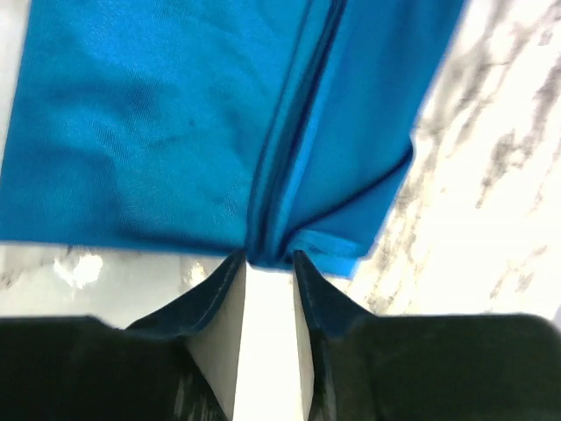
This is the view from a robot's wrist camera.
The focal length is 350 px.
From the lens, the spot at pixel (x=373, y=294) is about 0.243 m away.
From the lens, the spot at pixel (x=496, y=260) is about 0.319 m away.
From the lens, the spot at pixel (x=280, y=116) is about 0.150 m away.
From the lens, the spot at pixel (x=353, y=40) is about 0.138 m away.
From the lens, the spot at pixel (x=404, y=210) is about 0.225 m away.
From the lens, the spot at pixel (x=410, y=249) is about 0.245 m away.
